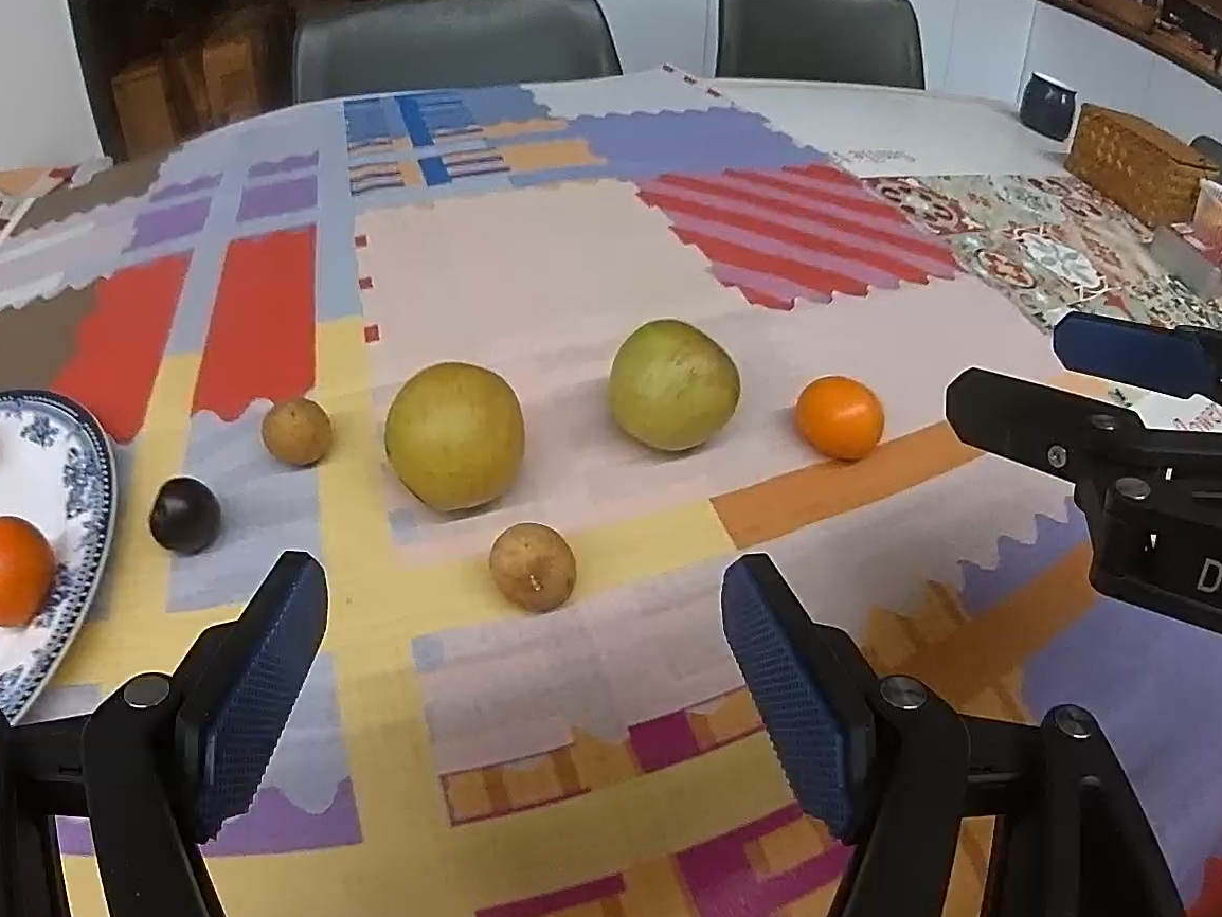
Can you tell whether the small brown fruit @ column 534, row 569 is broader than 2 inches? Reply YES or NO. NO.
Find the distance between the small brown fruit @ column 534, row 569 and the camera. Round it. Roughly 7 inches.
